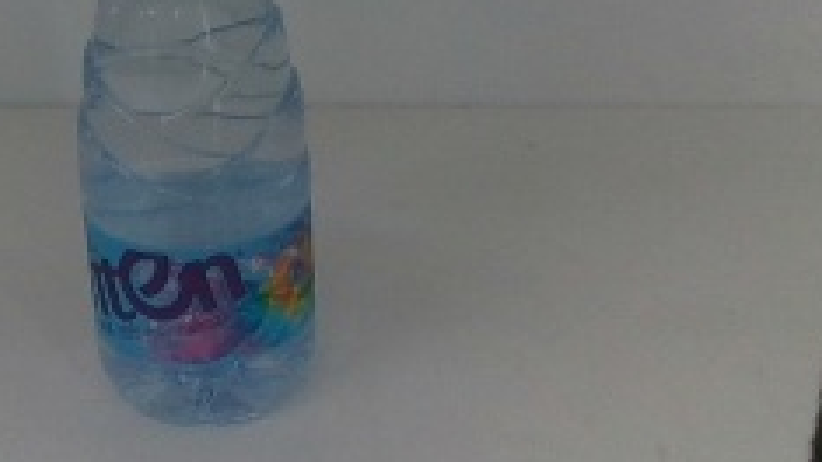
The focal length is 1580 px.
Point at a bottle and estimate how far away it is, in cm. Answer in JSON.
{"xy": [190, 113], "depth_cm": 42.3}
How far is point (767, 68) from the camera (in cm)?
62.9
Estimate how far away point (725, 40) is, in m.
0.63
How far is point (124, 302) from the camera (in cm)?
43.9
